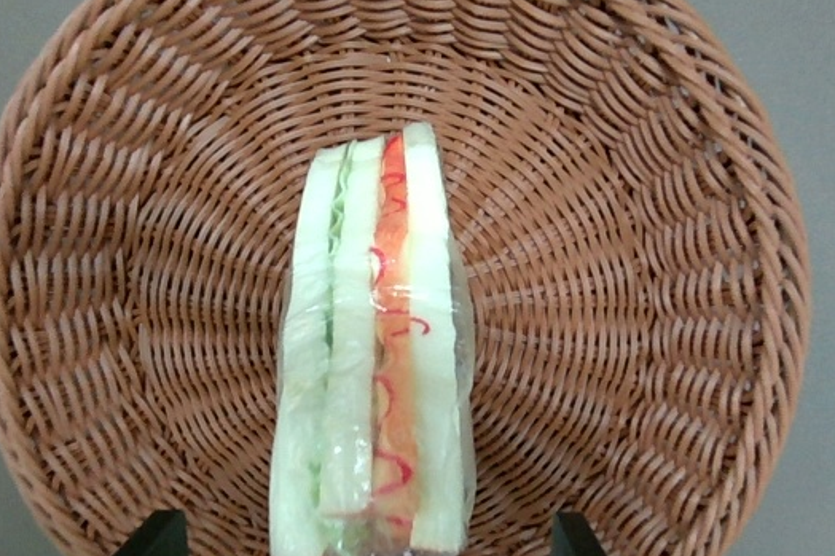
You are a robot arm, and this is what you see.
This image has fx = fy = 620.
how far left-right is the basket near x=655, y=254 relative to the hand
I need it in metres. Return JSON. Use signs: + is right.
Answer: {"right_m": 0.105}
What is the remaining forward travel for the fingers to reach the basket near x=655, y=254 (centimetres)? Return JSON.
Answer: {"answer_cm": 9.1}
